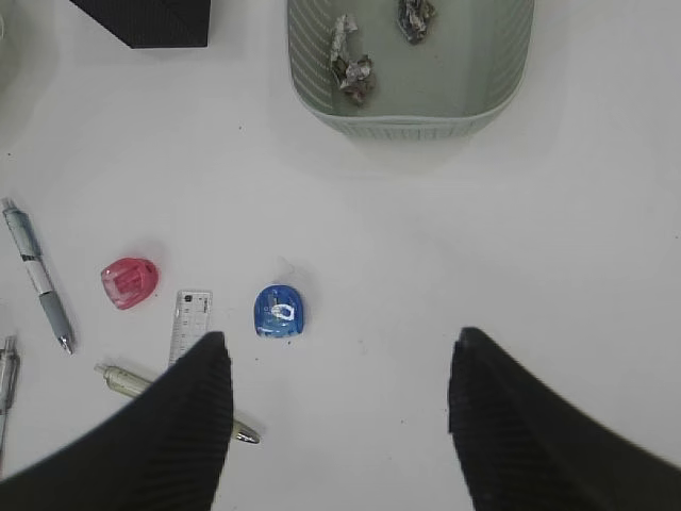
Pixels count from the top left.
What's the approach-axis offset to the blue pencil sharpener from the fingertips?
9.5 inches
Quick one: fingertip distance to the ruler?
13.2 inches
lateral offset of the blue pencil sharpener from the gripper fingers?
Left by 1.6 inches
